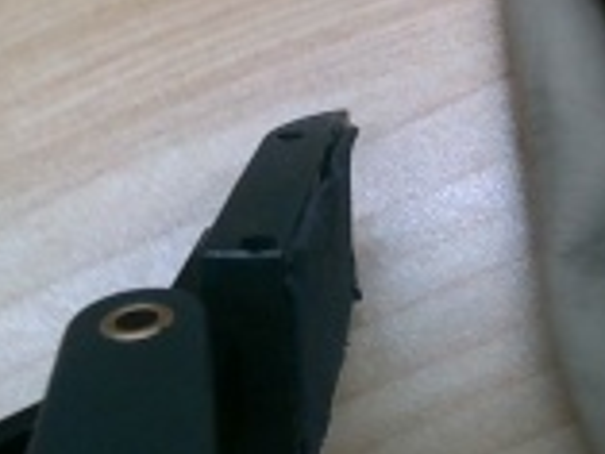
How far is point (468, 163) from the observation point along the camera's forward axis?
0.383ft

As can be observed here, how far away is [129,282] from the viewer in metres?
0.117

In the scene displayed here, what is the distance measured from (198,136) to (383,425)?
4.9cm

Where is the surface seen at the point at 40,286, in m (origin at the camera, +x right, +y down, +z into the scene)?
(-0.034, 0.007, 0.119)

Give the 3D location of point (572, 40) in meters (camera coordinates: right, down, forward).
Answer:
(0.035, -0.024, 0.103)

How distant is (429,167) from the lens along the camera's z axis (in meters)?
0.117

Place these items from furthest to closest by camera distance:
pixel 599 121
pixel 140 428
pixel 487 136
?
pixel 487 136 > pixel 599 121 > pixel 140 428

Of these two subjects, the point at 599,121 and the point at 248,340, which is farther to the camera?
the point at 599,121

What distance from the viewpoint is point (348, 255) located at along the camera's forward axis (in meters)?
0.104

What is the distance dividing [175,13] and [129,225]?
3.6 centimetres

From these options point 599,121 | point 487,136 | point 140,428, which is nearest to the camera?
point 140,428

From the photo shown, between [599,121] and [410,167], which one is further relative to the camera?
[410,167]

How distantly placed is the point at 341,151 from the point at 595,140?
0.030 m

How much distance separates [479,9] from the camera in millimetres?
124

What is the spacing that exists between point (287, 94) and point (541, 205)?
0.044 m

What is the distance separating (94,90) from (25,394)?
4.4cm

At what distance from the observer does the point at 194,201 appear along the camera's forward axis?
120 mm

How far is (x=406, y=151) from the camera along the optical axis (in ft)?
0.389

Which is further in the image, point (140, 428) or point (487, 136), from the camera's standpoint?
point (487, 136)

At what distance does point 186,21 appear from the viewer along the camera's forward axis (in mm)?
132

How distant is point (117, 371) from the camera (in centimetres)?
6.7

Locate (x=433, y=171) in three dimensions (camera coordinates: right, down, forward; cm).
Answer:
(1.9, -0.8, 11.7)

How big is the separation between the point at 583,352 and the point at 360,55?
0.187 ft
